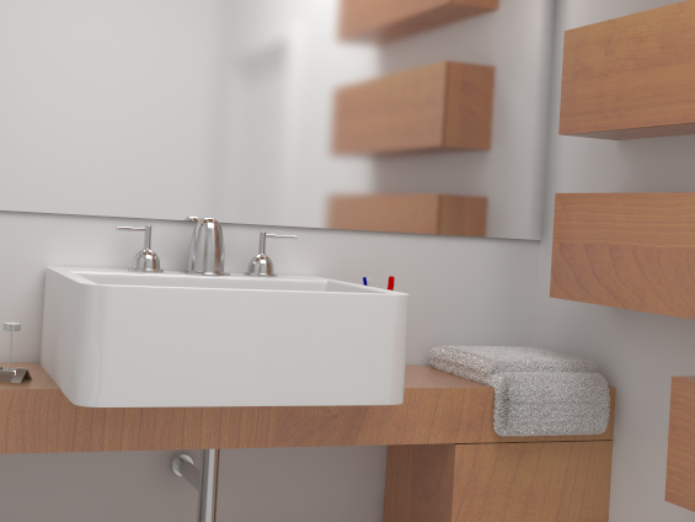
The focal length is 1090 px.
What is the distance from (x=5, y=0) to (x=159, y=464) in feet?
3.63

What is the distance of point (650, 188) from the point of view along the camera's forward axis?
2503 millimetres

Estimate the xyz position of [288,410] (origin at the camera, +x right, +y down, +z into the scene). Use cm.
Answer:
(-12, 31, 228)

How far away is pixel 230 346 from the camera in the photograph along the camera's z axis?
80.0 inches

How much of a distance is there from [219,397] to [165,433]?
22cm

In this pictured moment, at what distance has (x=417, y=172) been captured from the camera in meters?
2.76

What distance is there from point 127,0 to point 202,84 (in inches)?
10.0

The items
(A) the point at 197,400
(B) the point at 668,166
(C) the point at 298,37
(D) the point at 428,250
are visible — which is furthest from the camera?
(D) the point at 428,250

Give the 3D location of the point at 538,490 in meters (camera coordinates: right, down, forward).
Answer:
(0.44, 0.52, 2.53)

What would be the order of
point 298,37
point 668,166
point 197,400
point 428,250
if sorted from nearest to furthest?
point 197,400
point 668,166
point 298,37
point 428,250

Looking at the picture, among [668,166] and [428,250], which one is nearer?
[668,166]

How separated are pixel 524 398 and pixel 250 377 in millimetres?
710

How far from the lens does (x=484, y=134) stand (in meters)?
2.82

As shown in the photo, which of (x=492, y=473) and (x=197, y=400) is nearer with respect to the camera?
(x=197, y=400)

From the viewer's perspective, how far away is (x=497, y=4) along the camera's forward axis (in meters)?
2.82

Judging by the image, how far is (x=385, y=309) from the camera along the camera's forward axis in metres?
2.15

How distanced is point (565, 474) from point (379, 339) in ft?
2.26

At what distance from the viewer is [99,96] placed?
96.1 inches

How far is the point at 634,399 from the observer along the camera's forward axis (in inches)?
99.8

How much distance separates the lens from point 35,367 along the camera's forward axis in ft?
7.72

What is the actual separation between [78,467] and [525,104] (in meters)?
1.45

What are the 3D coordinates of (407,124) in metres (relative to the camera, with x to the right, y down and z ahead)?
(0.15, -0.34, 2.74)

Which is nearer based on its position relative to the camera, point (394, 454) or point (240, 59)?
point (240, 59)
